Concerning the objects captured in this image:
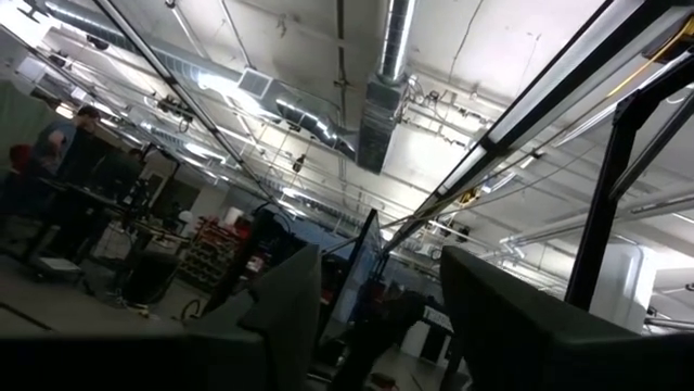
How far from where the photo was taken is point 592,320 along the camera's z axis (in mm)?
61

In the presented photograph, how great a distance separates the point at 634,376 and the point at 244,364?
50mm

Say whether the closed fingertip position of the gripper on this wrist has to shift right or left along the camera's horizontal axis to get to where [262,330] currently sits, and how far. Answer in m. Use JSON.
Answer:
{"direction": "left", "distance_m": 0.025}

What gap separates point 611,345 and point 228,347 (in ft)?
0.164

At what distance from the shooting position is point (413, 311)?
63.2 cm

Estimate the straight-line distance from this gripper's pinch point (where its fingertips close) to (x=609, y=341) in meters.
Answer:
0.068

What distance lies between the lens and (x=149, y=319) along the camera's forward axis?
3156 mm

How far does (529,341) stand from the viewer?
2.44 inches

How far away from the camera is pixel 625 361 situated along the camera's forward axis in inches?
1.70

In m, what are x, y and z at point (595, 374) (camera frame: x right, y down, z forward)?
(0.034, 0.024, 0.048)

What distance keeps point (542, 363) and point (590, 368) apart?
1.1 cm

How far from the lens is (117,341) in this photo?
0.035 m

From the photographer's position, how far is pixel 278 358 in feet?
0.209

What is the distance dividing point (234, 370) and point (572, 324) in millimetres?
55

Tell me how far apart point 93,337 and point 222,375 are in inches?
0.59

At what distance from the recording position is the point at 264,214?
3.517 ft

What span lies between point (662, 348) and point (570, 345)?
0.016 m

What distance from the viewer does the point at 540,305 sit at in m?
0.067

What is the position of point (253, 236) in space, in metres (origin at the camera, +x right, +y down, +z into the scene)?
(-0.292, 0.115, 1.056)

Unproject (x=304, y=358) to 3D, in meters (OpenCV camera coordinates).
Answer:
(-0.011, 0.039, 0.084)
